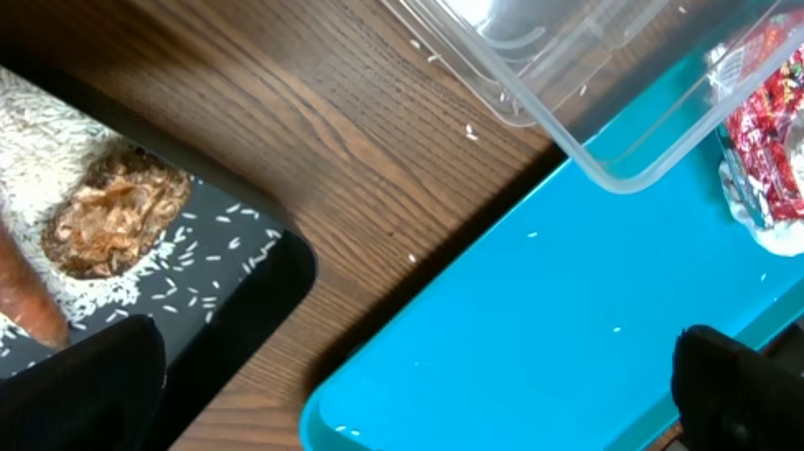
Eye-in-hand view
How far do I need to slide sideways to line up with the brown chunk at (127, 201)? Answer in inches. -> Should be 4.7 in to the left.
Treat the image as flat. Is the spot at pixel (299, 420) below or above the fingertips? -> The spot at pixel (299, 420) appears below the fingertips in the image.
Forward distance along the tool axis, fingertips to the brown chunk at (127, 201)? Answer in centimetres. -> Approx. 11.7 cm.
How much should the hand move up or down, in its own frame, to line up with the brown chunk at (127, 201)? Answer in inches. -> Go 1.6 in down.
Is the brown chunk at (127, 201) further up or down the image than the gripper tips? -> The brown chunk at (127, 201) is further up in the image.
